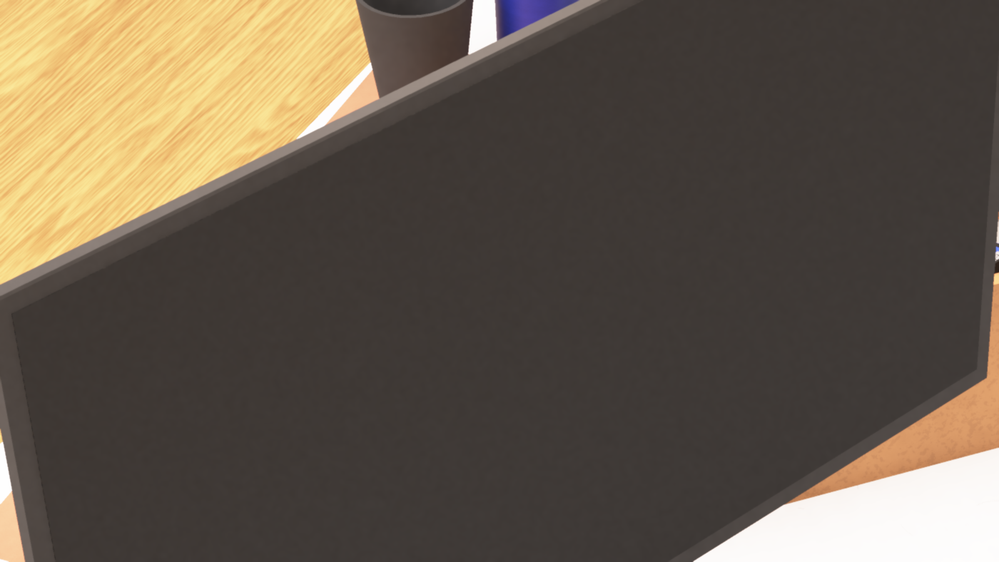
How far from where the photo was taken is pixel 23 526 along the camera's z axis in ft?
3.847

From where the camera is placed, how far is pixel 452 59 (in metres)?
1.980

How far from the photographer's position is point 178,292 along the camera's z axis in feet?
3.818

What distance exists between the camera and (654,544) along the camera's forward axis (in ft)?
4.765

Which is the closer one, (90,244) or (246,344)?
(90,244)

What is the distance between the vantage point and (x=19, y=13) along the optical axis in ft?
10.951

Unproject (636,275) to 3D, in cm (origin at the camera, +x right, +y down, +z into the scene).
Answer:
(6.1, -0.2, 134.7)

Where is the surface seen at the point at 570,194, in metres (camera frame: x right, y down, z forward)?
(0.030, -0.037, 1.291)

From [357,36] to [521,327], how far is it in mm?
1989

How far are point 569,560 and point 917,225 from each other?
241mm

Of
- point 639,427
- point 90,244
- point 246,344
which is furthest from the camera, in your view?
point 639,427

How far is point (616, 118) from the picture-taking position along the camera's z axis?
1288mm

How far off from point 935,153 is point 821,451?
0.535ft

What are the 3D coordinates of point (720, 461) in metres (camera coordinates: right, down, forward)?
(0.106, 0.087, 1.457)

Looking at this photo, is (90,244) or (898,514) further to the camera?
(898,514)

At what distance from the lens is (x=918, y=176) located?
1.457 metres

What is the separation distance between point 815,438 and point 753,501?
0.148ft

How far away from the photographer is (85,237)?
3.000m

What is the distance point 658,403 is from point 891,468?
0.341m

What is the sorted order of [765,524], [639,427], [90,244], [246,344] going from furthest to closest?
[765,524] > [639,427] > [246,344] > [90,244]

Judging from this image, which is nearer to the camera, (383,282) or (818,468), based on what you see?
(383,282)

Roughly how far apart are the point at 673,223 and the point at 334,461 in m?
0.195

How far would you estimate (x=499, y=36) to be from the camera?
200.9 cm
